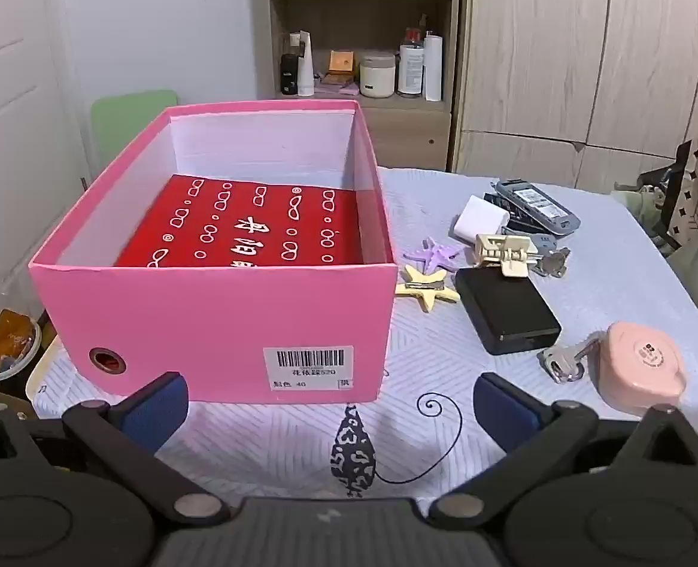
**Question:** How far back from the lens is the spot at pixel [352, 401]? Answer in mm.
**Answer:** The spot at pixel [352, 401] sits about 272 mm away.

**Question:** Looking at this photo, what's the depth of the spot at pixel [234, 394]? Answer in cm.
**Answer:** I'd say 26.1 cm.

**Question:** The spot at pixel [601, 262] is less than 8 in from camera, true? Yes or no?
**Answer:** No

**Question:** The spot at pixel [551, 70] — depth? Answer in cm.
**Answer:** 99.0 cm or so.

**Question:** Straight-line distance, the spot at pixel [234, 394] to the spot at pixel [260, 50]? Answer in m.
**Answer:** Looks like 1.368 m.

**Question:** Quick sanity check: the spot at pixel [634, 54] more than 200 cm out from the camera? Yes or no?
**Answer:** No

